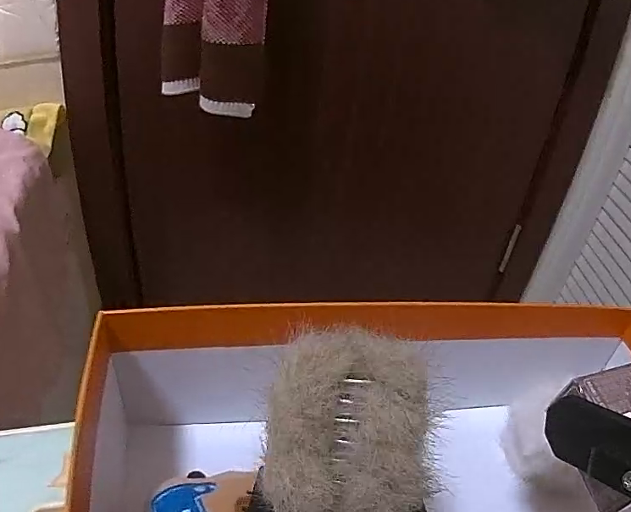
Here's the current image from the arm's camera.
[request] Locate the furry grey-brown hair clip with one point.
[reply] (x=351, y=455)
